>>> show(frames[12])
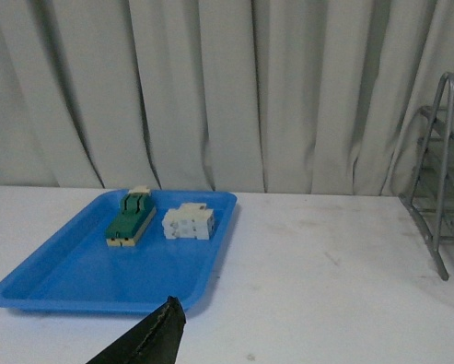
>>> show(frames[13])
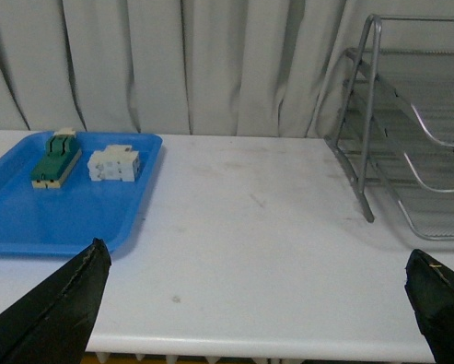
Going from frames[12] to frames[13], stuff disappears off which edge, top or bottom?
top
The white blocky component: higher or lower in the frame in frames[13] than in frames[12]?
higher
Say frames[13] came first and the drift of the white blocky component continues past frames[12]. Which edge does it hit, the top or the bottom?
the bottom
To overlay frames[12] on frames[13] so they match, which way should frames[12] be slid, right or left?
left
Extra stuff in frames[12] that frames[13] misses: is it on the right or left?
left
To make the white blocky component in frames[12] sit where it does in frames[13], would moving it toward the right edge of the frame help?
no
